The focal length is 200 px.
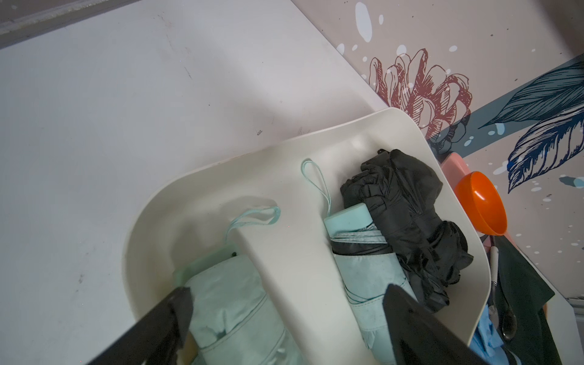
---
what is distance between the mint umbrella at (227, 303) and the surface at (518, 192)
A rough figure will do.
Best guess: 69 centimetres.
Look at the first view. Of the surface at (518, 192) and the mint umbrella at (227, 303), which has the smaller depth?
The mint umbrella at (227, 303) is closer to the camera.
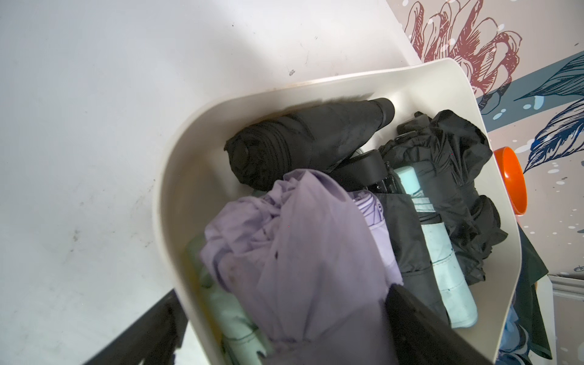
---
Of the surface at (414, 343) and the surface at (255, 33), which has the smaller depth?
The surface at (414, 343), it seems.
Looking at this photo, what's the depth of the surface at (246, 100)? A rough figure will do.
The camera is 10 centimetres from the surface at (246, 100).
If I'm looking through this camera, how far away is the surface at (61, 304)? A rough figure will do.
The depth is 11 centimetres.
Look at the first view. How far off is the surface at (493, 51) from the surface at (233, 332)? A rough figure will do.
Somewhere around 54 centimetres.
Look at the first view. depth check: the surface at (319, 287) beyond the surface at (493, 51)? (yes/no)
No
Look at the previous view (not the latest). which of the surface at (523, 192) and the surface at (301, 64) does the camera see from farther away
I'd go with the surface at (523, 192).
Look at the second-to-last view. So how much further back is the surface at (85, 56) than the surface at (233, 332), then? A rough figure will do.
The gap is 6 centimetres.
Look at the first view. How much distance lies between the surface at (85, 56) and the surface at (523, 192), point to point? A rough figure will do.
Somewhere around 82 centimetres.
